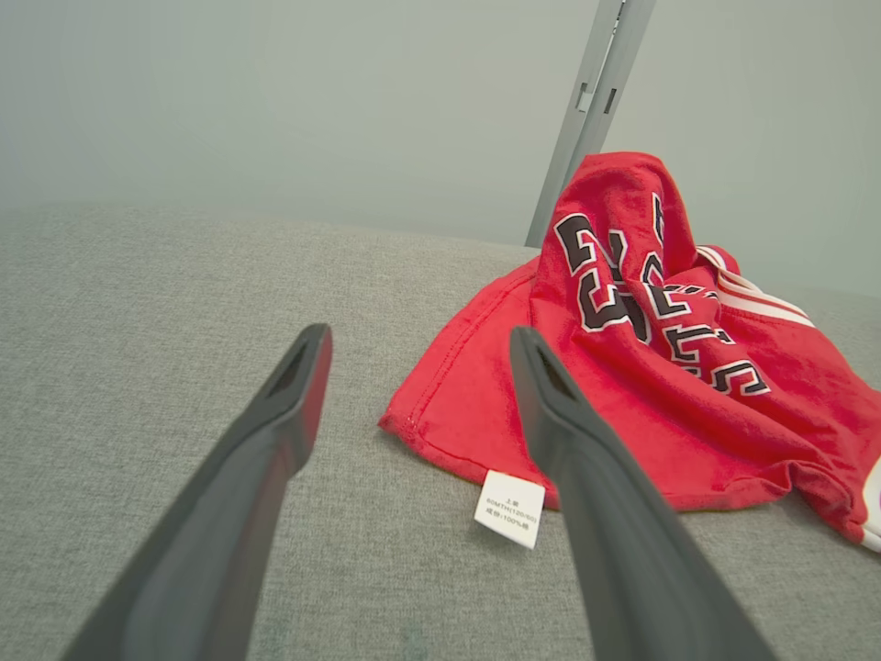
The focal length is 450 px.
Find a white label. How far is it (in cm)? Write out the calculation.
Pixel: (509, 506)
Edges: (479, 499), (540, 518)
Apparent size = √((540 − 479)² + (518 − 499)²) = 64 px
Physical size ≈ 2.6 cm
Distance from the camera = focal length × physical size / apparent size = 450 × 2.6 / 64 = 18.3 cm
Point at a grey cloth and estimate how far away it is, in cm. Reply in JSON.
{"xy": [45, 361], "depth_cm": 23.4}
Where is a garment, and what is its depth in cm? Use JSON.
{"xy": [742, 411], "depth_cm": 23.6}
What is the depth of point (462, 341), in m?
0.28
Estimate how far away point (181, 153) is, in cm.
68.6
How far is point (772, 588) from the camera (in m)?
0.19
